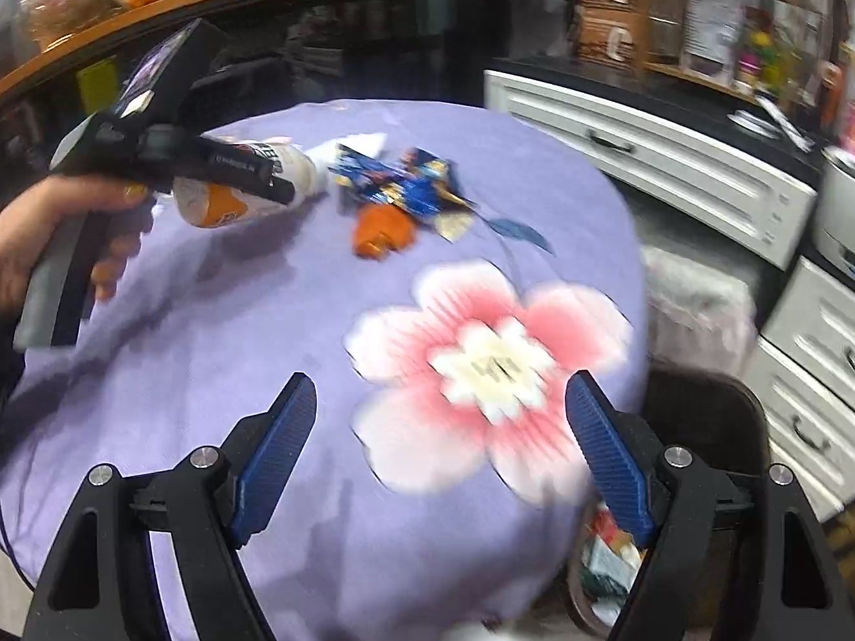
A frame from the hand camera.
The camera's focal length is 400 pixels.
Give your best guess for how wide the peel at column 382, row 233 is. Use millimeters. 45 millimeters
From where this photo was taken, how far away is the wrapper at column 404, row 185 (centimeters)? 29.1 centimeters
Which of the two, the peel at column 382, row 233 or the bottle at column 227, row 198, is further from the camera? the peel
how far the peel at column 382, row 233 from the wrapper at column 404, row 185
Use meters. 0.041 meters
